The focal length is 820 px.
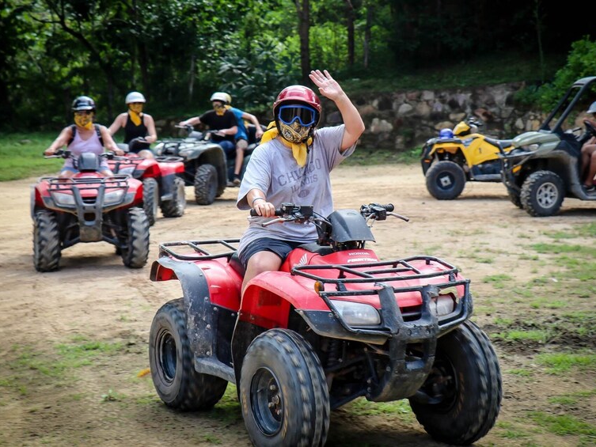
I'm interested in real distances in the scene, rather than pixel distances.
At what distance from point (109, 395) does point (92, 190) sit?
4.40 m

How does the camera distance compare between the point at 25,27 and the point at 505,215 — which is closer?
the point at 505,215

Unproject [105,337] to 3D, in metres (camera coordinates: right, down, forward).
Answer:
(-1.46, 0.87, 6.29)

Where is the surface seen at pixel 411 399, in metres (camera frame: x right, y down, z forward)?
(0.58, 0.91, 4.22)

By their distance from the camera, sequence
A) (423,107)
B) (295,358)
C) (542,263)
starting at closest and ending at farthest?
(295,358) → (542,263) → (423,107)

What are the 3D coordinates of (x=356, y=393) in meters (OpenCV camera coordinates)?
(0.27, 0.79, 3.84)

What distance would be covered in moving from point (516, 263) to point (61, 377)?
497 cm

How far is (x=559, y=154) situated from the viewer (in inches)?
459

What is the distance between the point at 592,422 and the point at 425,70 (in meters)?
20.4

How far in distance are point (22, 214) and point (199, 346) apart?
9.94 m

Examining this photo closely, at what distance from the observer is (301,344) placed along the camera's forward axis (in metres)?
3.72

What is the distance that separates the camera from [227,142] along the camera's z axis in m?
14.9

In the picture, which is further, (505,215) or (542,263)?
(505,215)

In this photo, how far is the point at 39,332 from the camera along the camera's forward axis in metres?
6.47

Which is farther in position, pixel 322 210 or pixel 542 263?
pixel 542 263

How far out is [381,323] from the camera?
359 centimetres

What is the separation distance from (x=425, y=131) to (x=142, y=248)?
1450 cm

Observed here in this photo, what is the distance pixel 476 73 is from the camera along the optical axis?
22.6m

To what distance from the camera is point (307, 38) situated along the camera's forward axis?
23.5 m

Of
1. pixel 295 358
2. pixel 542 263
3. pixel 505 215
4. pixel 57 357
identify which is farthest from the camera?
pixel 505 215

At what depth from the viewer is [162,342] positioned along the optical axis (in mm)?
4897

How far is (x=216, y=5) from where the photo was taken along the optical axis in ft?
85.8

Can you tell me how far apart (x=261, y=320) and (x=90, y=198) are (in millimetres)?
5272
